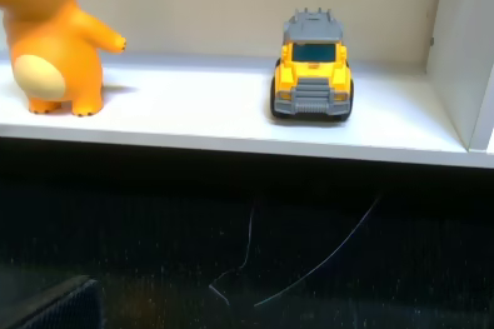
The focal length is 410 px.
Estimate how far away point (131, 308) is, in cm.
28.4
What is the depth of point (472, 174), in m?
0.422
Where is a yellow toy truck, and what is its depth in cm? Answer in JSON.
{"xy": [313, 81], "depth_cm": 29.0}
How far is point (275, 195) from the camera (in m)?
0.395
